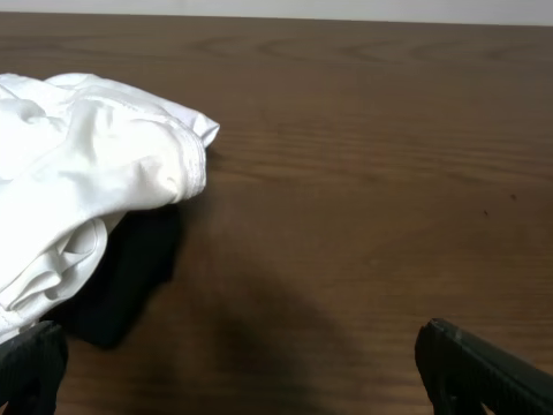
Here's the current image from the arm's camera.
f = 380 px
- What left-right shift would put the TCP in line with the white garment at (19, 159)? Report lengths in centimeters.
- Left: 12.7 centimeters.
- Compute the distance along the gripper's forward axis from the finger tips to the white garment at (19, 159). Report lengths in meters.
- ~0.130 meters.
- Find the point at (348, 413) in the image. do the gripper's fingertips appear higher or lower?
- Higher.
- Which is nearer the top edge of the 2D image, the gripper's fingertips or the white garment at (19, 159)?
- The white garment at (19, 159).
